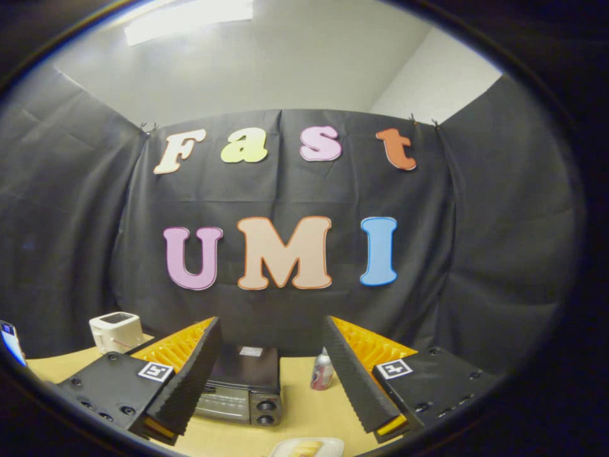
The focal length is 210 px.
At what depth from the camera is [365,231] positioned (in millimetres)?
791

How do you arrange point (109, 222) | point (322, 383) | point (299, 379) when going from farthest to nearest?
1. point (109, 222)
2. point (299, 379)
3. point (322, 383)

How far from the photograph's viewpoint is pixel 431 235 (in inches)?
30.68

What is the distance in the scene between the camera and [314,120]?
3.024 ft

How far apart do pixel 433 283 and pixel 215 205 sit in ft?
3.402

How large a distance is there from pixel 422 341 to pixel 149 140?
6.612 feet

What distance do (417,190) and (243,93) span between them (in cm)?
204.1

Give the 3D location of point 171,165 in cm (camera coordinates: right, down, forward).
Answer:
(-68.9, -39.4, 89.2)

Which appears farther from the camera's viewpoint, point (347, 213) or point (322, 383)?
point (347, 213)

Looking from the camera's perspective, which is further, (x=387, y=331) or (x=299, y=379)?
(x=387, y=331)

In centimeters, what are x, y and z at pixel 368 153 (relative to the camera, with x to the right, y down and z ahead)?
(30.4, -39.4, 86.8)

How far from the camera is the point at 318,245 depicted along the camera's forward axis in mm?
774

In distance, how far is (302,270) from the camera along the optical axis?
760 mm

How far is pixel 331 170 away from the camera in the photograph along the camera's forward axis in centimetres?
84.8

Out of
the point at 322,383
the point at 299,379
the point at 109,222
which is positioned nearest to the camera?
the point at 322,383

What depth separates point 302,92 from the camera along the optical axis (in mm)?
1836

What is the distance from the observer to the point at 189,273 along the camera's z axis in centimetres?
77.0

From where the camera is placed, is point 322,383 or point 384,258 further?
point 384,258

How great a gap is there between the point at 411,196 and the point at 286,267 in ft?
2.092

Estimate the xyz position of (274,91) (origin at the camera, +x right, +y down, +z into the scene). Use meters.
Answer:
(-0.259, -1.720, 1.766)

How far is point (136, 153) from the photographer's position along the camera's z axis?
0.888 metres

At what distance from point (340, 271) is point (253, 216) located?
42.0 cm

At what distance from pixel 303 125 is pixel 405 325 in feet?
3.808
